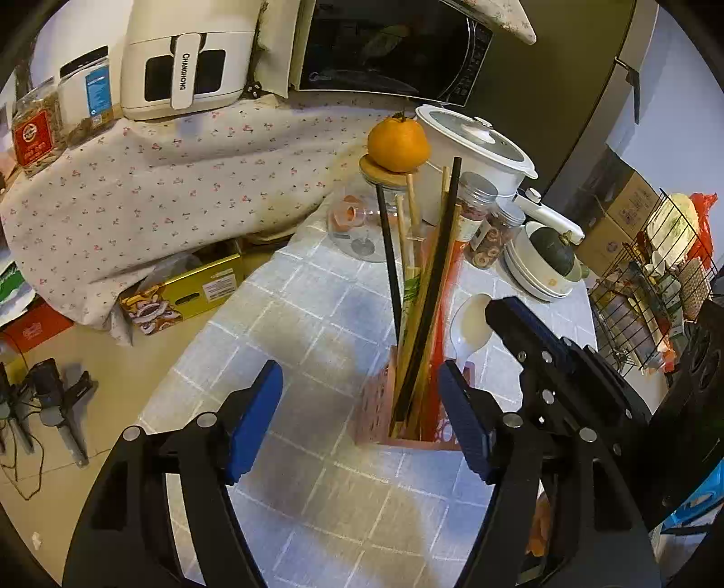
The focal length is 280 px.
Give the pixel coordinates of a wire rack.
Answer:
[657, 280]

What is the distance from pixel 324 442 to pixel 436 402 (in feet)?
0.39

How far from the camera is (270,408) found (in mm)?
101

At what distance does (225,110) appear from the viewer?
343 mm

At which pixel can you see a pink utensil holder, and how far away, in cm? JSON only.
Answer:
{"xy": [384, 420], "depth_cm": 17.9}

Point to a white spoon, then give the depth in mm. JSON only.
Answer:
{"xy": [470, 321], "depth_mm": 206}

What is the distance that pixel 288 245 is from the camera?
15.34 inches

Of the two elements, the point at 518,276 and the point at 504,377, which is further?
the point at 518,276

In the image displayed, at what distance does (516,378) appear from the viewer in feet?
1.11

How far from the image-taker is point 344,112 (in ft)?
1.51

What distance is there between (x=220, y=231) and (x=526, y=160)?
1.932 feet

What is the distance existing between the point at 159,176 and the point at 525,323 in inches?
20.38

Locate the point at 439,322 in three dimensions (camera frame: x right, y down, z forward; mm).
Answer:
(52, 18, 183)

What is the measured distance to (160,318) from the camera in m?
0.48

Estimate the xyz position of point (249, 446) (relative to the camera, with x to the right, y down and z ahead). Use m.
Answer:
(-0.037, 0.049, 0.077)

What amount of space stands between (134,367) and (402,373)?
58.6 centimetres

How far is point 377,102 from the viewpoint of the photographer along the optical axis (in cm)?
48.2

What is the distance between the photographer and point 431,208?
1.451 feet

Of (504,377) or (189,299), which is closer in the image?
(504,377)

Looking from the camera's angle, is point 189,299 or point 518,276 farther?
point 189,299
